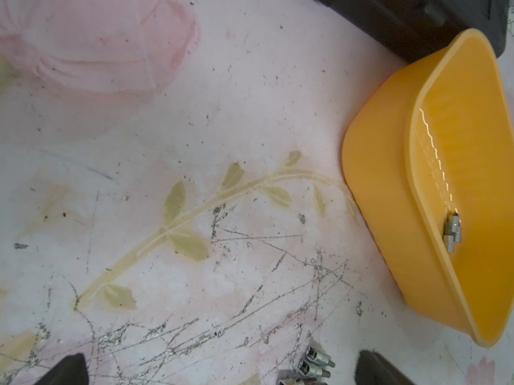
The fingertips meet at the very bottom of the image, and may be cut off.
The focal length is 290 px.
With respect to the fingers, the black tool case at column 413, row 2 is located on the right.
Depth-wise, along the approach, the black tool case lies in front of the fingers by 192 millimetres.
